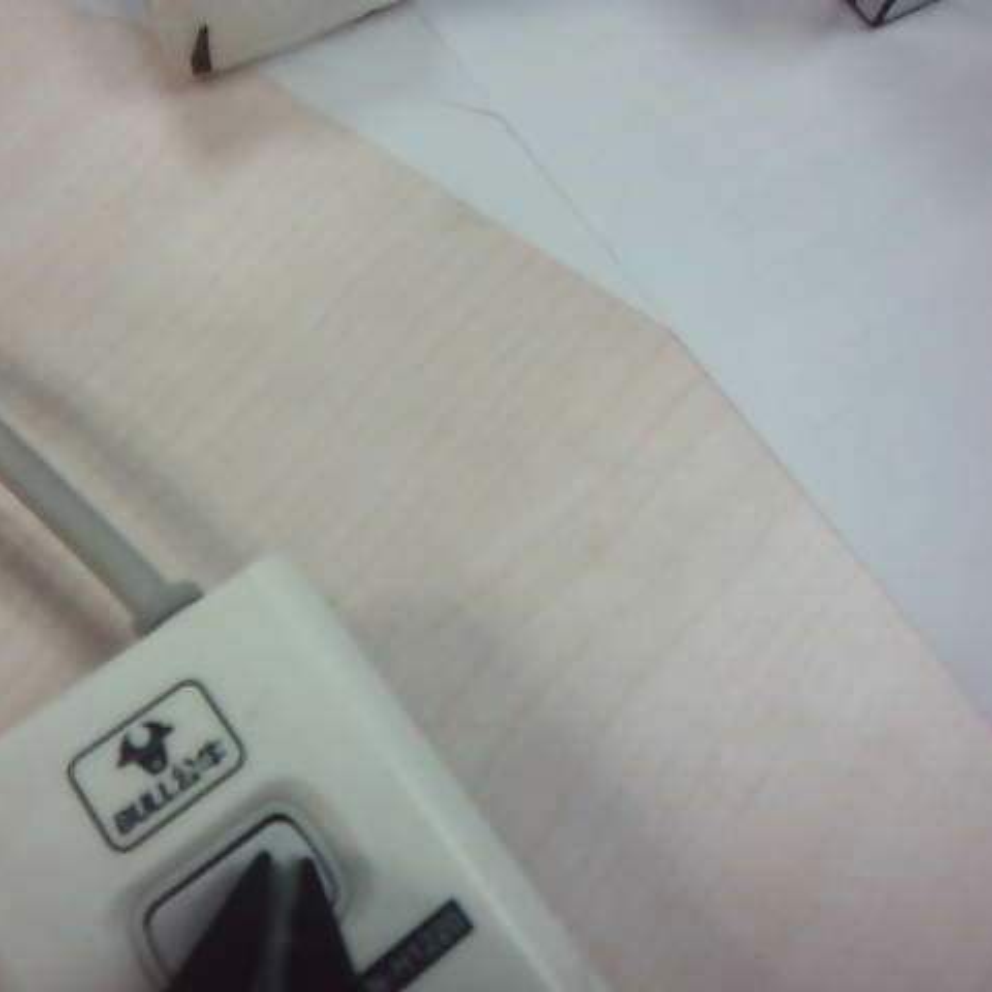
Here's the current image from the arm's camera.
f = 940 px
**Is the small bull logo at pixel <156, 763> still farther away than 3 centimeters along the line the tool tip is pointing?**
Nope

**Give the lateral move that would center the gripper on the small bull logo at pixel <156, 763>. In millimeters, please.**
Left by 17 millimeters

